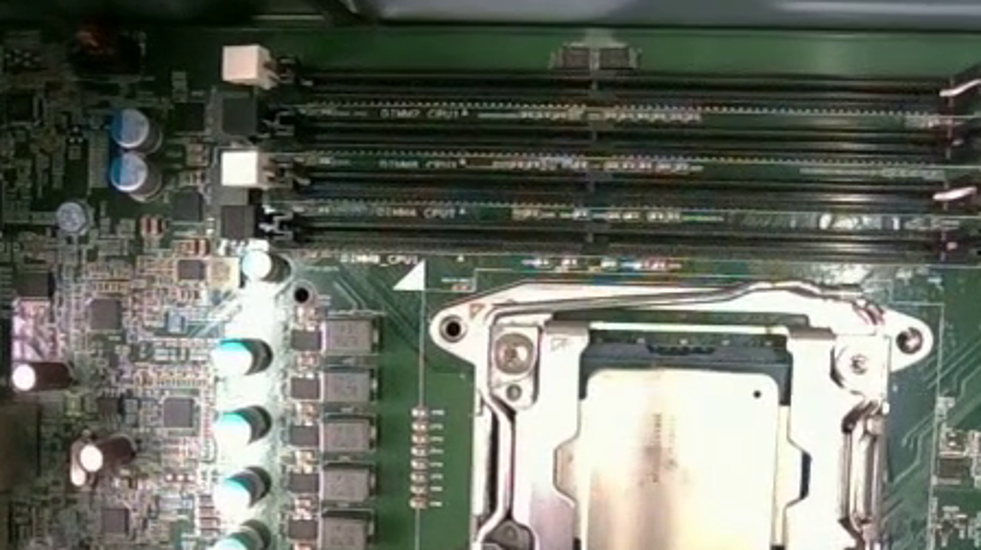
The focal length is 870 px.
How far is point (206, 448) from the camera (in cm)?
18.9
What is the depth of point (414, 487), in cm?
18.7
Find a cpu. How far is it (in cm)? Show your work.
Pixel: (682, 470)
Edge pixels: (570, 467), (775, 479)
Span in pixels = sqrt((775 - 570)^2 + (479 - 467)^2) = 205 px
Real span: about 4.1 cm
Distance from the camera = focal length * real span / span in pixels = 870 * 4.1 / 205 = 17.4 cm
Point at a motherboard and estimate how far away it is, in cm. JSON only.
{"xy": [396, 295], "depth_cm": 18.5}
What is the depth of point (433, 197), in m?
0.182
